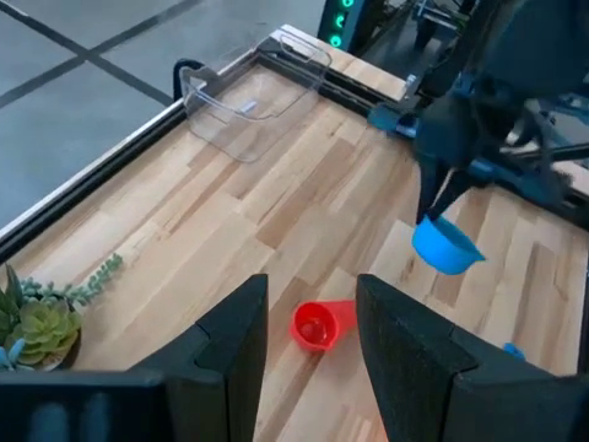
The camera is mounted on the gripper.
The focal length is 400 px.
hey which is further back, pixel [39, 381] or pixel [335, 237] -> Pixel [335, 237]
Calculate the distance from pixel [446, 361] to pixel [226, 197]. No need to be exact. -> 0.58 m
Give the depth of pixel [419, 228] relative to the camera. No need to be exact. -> 0.40 m
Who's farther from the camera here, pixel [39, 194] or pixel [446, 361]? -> Pixel [39, 194]
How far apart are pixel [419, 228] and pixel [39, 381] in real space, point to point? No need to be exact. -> 0.39 m
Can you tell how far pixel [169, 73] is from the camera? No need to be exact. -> 2.11 m
